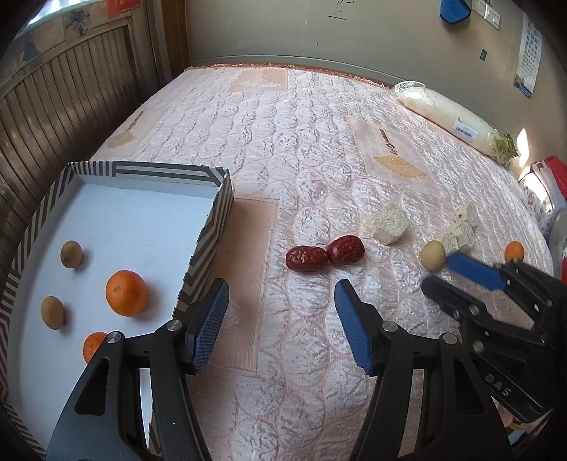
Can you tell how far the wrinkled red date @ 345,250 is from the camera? About 14.7 centimetres.
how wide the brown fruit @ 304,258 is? About 1.8 centimetres.
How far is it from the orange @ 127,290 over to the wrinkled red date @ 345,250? About 14.9 centimetres.
